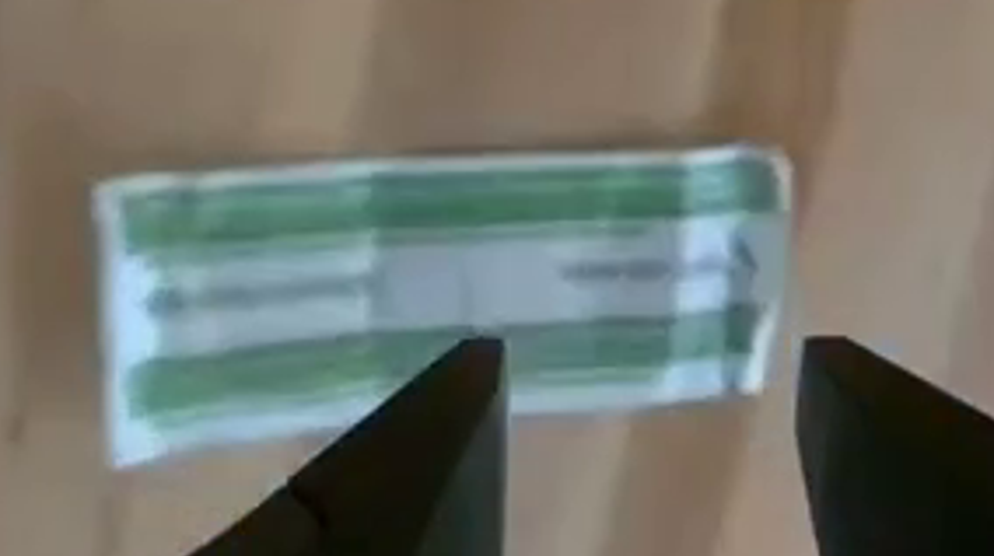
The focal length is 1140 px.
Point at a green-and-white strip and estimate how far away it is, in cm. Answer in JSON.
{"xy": [439, 298], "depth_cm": 14.6}
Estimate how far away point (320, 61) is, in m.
0.14
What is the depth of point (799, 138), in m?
0.15
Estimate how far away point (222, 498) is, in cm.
14.4
